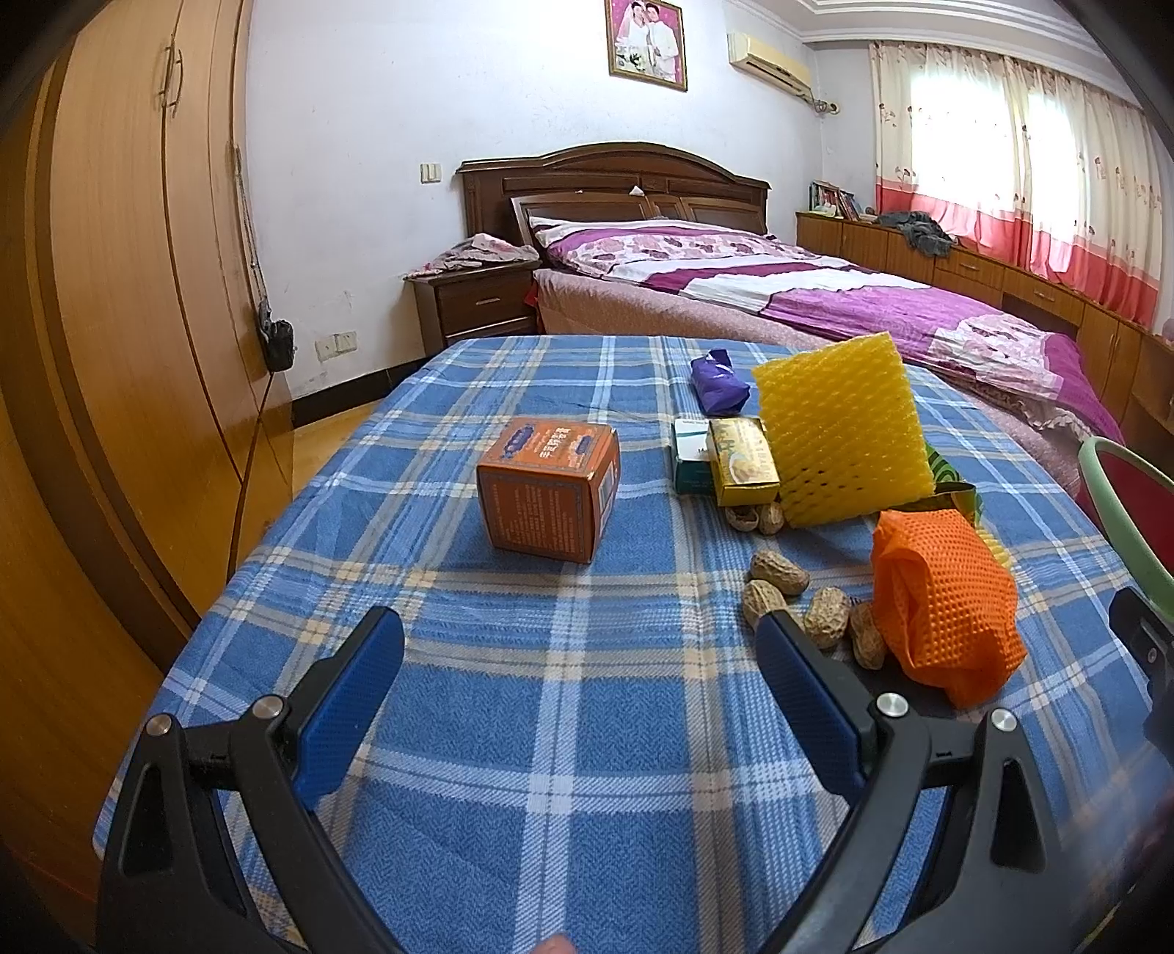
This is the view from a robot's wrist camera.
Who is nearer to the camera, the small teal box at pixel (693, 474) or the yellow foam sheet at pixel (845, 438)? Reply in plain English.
Between the small teal box at pixel (693, 474) and the yellow foam sheet at pixel (845, 438), the one more in the foreground is the yellow foam sheet.
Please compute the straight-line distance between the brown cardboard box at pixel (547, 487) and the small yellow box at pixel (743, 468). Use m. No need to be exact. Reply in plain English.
From the brown cardboard box at pixel (547, 487) to the small yellow box at pixel (743, 468) it is 0.09 metres.
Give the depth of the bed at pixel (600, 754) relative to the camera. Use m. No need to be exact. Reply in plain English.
The camera depth at the bed at pixel (600, 754) is 0.12 metres.
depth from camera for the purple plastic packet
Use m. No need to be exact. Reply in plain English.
From where the picture was taken, the purple plastic packet is about 0.30 metres away.
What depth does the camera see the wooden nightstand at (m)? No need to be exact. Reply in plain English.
The z-distance from the camera to the wooden nightstand is 1.53 metres.
